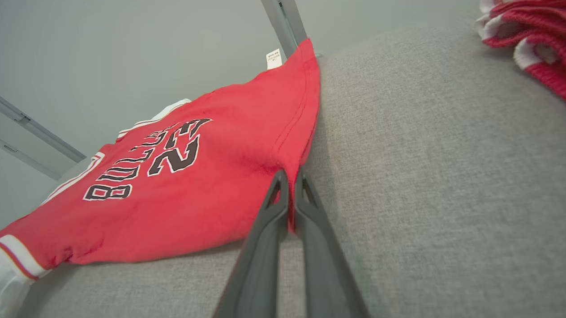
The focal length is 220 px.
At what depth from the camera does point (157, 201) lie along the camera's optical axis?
0.610 ft

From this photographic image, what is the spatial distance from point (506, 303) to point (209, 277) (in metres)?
0.152

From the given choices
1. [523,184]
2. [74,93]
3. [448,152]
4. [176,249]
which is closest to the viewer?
[523,184]

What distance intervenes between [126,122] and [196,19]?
0.462 metres

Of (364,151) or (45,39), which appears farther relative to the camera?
(45,39)

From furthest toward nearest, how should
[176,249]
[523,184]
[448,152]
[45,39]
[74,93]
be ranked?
[74,93], [45,39], [176,249], [448,152], [523,184]

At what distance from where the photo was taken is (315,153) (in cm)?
17.2

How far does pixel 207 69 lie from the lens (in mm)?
617

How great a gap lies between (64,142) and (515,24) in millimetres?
1232

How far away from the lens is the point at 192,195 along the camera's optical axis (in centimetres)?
17.2

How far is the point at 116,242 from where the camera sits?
181 millimetres

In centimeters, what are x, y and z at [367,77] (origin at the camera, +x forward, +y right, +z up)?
(20.9, 8.2, 7.9)

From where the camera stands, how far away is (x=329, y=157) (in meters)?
0.163

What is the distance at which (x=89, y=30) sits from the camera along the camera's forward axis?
21.08 inches

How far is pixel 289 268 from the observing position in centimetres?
12.5

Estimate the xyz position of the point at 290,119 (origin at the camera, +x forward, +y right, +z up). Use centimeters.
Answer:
(16.5, 0.6, 3.0)

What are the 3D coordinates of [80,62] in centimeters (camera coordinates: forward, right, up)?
(59.8, -57.8, 27.5)

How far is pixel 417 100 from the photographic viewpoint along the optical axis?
0.165 meters

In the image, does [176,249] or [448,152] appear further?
[176,249]

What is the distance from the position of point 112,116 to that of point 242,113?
2.561 ft

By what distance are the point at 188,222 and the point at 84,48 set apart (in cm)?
71.6

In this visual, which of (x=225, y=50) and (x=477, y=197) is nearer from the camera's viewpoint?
(x=477, y=197)

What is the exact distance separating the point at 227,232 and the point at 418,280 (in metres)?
0.106
